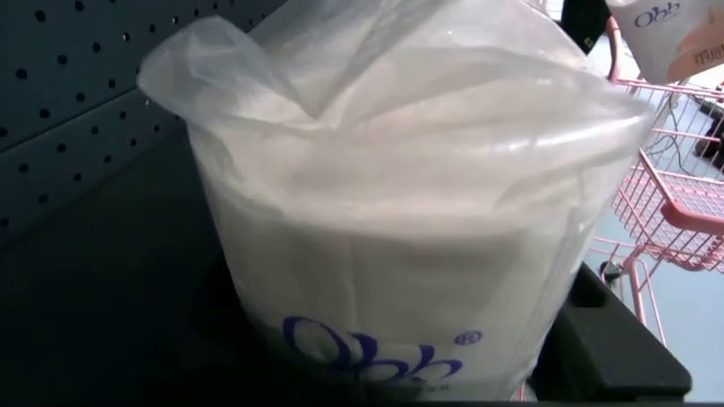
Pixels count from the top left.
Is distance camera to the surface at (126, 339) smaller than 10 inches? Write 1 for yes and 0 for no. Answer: 1
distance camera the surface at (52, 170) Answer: The surface at (52, 170) sits about 25.0 centimetres away.
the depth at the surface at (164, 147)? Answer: The depth is 31.7 centimetres.
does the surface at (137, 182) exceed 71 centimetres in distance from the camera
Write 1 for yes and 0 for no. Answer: 0
